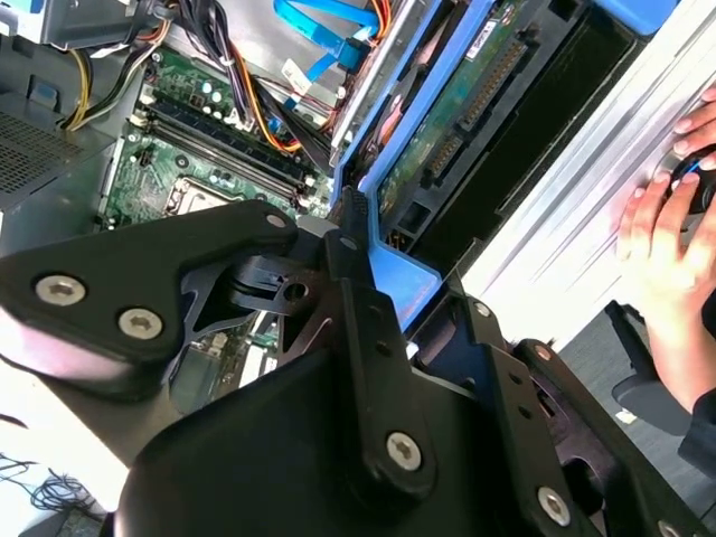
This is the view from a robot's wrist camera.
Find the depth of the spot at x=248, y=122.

Around 34.7 centimeters.

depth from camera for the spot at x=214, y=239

Around 9.5 centimeters.

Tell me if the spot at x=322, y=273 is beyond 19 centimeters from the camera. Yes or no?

No.

